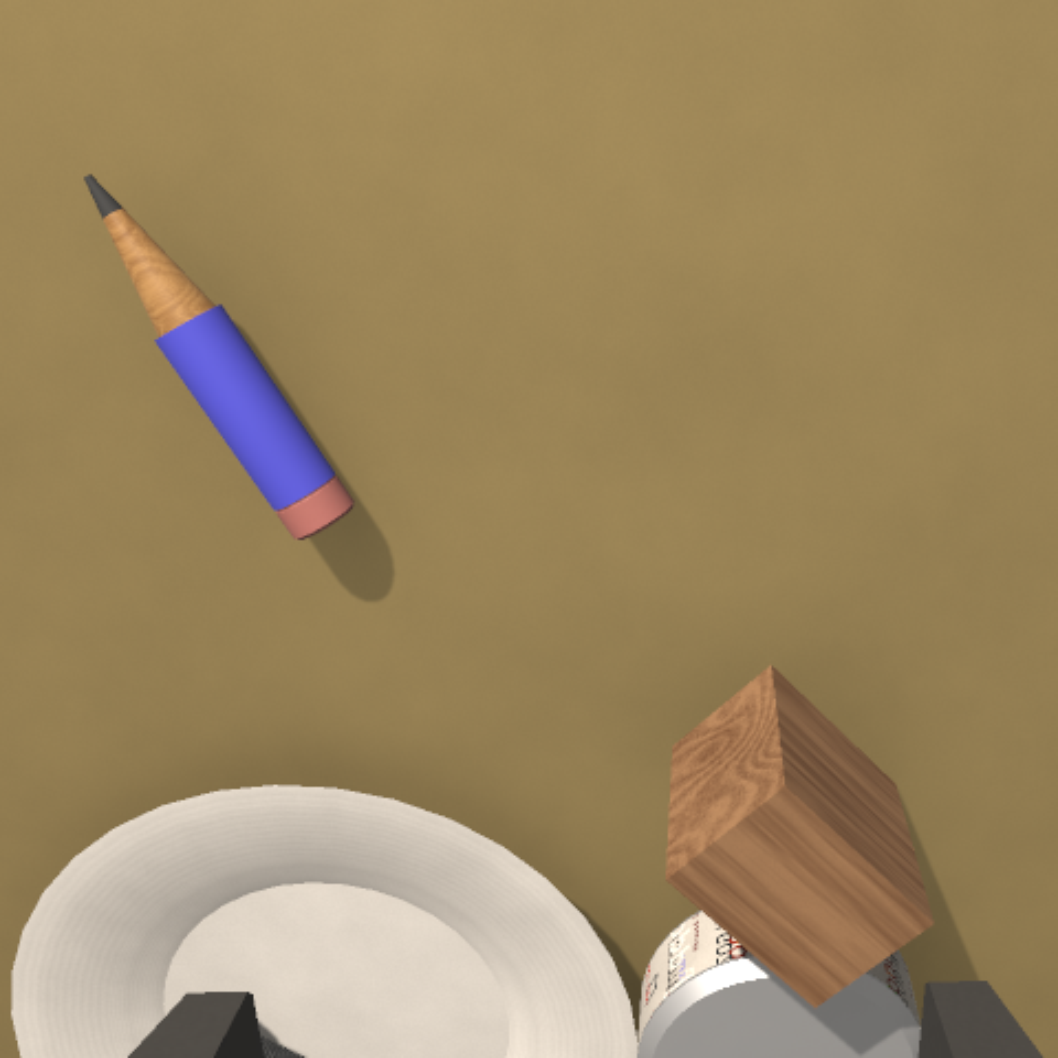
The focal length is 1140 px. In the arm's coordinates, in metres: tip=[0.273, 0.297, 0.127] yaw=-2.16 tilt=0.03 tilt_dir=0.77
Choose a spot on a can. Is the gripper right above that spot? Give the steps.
Can: at (759, 1012)
Going straight down, the gripper lands at: (652, 525)
Offset right in the image ≈ 0.030 m
Offset up in the image ≈ -0.133 m
Image right, in the arm's axes = (cos(yaw), sin(yaw)) = (cos(-2.16), sin(-2.16)) = (-0.556, -0.831)
Image up, in the arm's axes = (-sin(yaw), cos(yaw)) = (0.831, -0.556)
Move = offset right × image right + offset up × image up = 0.030 × (-0.556, -0.831) + (-0.133) × (0.831, -0.556) = (-0.127, 0.049) m
Target = tip + move = (0.273, 0.297) + (-0.127, 0.049) = (0.146, 0.346) m
Distance to move = √((-0.127)² + 0.049²) = 0.136 m
Lined up (within 0.02 m)? 0.136 ≥ 0.02, so no
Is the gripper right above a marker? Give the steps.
Marker: at (228, 382)
Going straight down, the gripper lands at: (652, 525)
Offset right in the image ≈ -0.101 m
Offset up in the image ≈ 0.043 m
Image right, in the arm's axes = (cos(yaw), sin(yaw)) = (cos(-2.16), sin(-2.16)) = (-0.556, -0.831)
Image up, in the arm's axes = (-sin(yaw), cos(yaw)) = (0.831, -0.556)
Move = offset right × image right + offset up × image up = -0.101 × (-0.556, -0.831) + 0.043 × (0.831, -0.556) = (0.092, 0.060) m
Target = tip + move = (0.273, 0.297) + (0.092, 0.060) = (0.365, 0.357) m
Distance to move = √(0.092² + 0.060²) = 0.110 m
Lined up (within 0.02 m)? 0.110 ≥ 0.02, so no
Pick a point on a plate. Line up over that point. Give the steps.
Plate: at (316, 935)
Going straight down, the gripper lands at: (652, 525)
Offset right in the image ≈ -0.105 m
Offset up in the image ≈ -0.134 m
Image right, in the arm's axes = (cos(yaw), sin(yaw)) = (cos(-2.16), sin(-2.16)) = (-0.556, -0.831)
Image up, in the arm's axes = (-sin(yaw), cos(yaw)) = (0.831, -0.556)
Move = offset right × image right + offset up × image up = -0.105 × (-0.556, -0.831) + (-0.134) × (0.831, -0.556) = (-0.053, 0.162) m
Target = tip + move = (0.273, 0.297) + (-0.053, 0.162) = (0.220, 0.459) m
Distance to move = √((-0.053)² + 0.162²) = 0.170 m
Lined up before the move (within 0.02 m)? 0.170 ≥ 0.02, so no
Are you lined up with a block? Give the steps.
Block: at (792, 840)
Going straight down, the gripper lands at: (652, 525)
Offset right in the image ≈ 0.035 m
Offset up in the image ≈ -0.056 m
Image right, in the arm's axes = (cos(yaw), sin(yaw)) = (cos(-2.16), sin(-2.16)) = (-0.556, -0.831)
Image up, in the arm's axes = (-sin(yaw), cos(yaw)) = (0.831, -0.556)
Move = offset right × image right + offset up × image up = 0.035 × (-0.556, -0.831) + (-0.056) × (0.831, -0.556) = (-0.066, 0.002) m
Target = tip + move = (0.273, 0.297) + (-0.066, 0.002) = (0.207, 0.299) m
Distance to move = √((-0.066)² + 0.002²) = 0.066 m
Lined up (within 0.02 m)? 0.066 ≥ 0.02, so no
